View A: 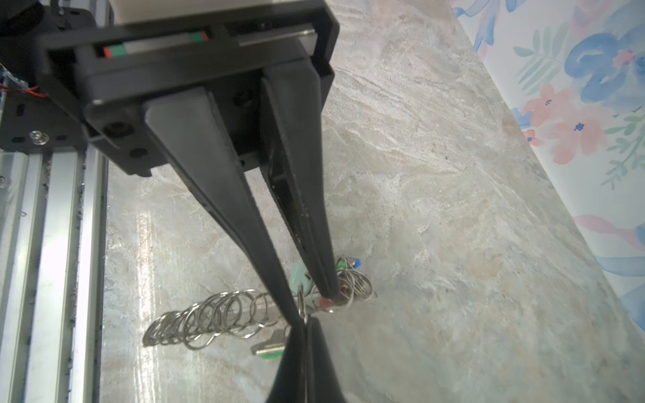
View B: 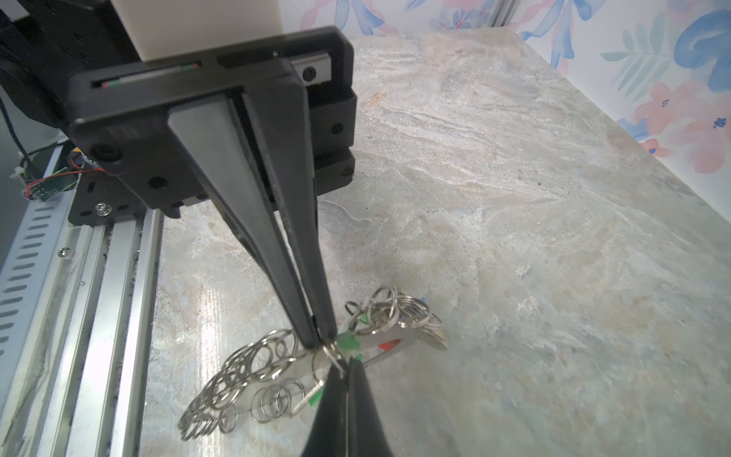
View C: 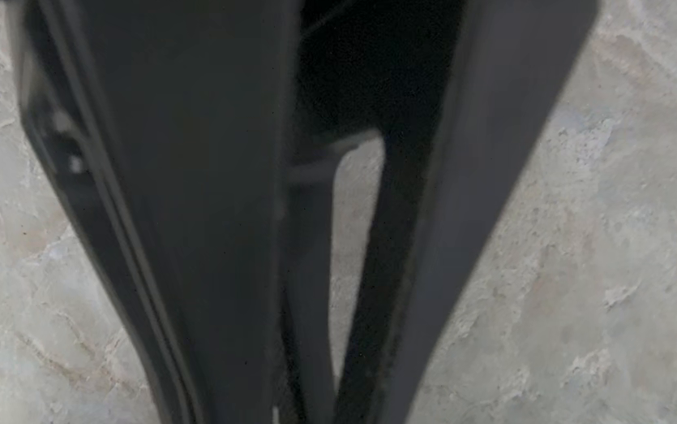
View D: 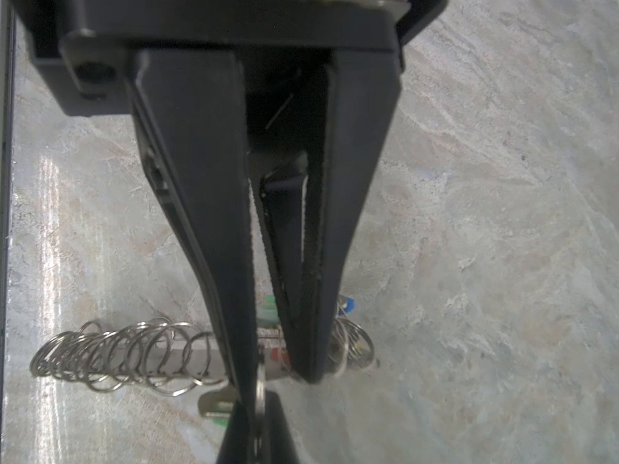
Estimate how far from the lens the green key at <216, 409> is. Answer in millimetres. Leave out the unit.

104

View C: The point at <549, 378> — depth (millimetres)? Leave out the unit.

290

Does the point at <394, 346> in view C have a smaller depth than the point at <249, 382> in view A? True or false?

true

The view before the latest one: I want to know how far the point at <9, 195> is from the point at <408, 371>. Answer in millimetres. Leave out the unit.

185

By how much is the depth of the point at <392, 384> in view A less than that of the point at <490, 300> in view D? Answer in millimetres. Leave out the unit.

92

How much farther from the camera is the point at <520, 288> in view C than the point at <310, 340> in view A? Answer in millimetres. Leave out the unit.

209

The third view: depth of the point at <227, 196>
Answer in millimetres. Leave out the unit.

53

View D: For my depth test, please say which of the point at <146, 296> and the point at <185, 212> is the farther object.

point at <146, 296>

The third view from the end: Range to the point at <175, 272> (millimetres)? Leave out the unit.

259

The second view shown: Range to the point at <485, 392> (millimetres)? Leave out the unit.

223

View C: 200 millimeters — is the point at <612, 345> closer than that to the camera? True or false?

false

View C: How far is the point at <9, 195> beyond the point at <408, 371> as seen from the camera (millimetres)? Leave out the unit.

123

